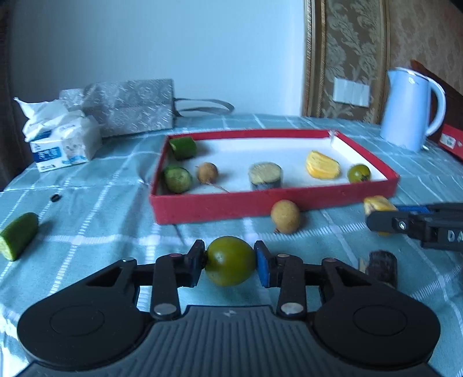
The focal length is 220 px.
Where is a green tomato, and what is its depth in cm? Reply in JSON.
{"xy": [231, 260], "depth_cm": 12.4}
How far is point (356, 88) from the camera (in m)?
0.650
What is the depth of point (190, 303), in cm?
13.7
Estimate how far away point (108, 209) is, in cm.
22.5
